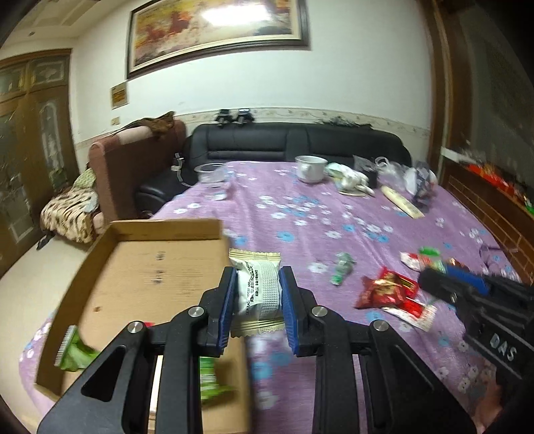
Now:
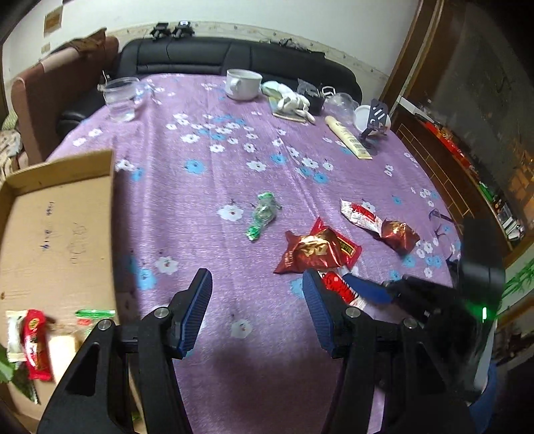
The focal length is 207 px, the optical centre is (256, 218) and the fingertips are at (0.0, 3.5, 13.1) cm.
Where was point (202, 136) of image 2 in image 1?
[287, 213]
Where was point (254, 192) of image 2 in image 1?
[333, 253]
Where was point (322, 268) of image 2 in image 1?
[391, 303]
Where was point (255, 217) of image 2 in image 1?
[337, 270]
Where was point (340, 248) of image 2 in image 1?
[403, 285]
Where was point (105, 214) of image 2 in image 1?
[216, 266]
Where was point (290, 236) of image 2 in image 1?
[365, 280]
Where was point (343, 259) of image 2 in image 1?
[406, 294]
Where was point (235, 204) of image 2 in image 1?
[320, 262]
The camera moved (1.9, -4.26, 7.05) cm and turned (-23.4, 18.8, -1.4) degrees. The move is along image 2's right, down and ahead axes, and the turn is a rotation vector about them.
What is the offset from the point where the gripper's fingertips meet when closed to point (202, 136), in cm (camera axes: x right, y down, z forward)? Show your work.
Match in image 1: (287, 213)
Lens distortion: too large to triangulate
Estimated depth ≈ 29.8 cm
Right of the camera ≈ -8.6 cm
Down from the camera ≈ -12.9 cm
From the fingertips = (right, down, depth) - fingertips = (-8.6, -12.9, 29.8) - (0.0, 3.5, 13.1) = (-8.6, -16.4, 16.7) cm
Is that point where the fingertips would close? no
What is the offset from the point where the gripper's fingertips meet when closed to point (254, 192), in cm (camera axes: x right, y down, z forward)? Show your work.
Match in image 1: (333, 253)
Lens distortion: too large to triangulate
Estimated depth ≈ 25.3 cm
Right of the camera = (x - centre x) · depth / focal length = (254 - 256) · 25.3 / 207 = -0.2 cm
Down from the camera = (y - centre y) · depth / focal length = (192 - 218) · 25.3 / 207 = -3.2 cm
From the fingertips = (right, down, depth) - fingertips = (-0.2, -3.2, 25.3) - (0.0, 3.5, 13.1) = (-0.2, -6.7, 12.2) cm
Is that point where the fingertips would close? no
